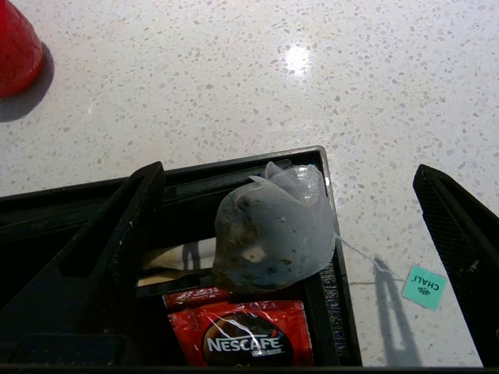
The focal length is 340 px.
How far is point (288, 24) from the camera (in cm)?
26.3
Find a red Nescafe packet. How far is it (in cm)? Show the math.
Position in the image: (247, 334)
Endpoints: (175, 334), (308, 332)
Size in the image = √((308 - 175)² + (334 - 332)²) = 133 px
Real size ≈ 6.5 cm
Distance from the camera = focal length × real size / size in the image = 340 × 6.5 / 133 = 16.6 cm
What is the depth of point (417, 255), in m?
0.21
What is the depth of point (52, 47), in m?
0.29
